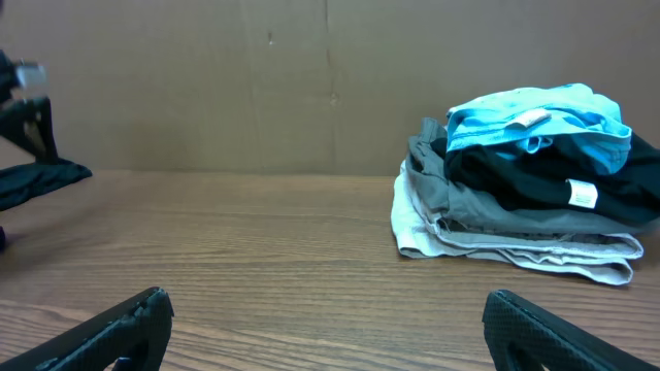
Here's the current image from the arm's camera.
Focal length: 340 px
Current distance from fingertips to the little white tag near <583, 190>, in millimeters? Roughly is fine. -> ~390 mm
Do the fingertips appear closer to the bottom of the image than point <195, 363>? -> no
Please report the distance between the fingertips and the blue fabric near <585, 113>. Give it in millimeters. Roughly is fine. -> ~406 mm
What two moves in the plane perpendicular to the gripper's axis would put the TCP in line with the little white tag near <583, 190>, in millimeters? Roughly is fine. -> right 279 mm; down 86 mm
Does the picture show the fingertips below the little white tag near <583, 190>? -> yes
